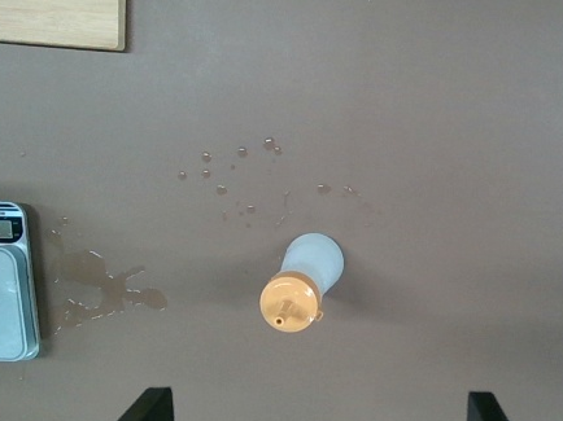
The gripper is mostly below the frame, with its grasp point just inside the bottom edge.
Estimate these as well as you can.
Input: Would the gripper have to move left or right to meet the bottle?
Output: left
Input: From the fingertips, how far forward (along the gripper axis) is the bottle?
Output: 34 centimeters
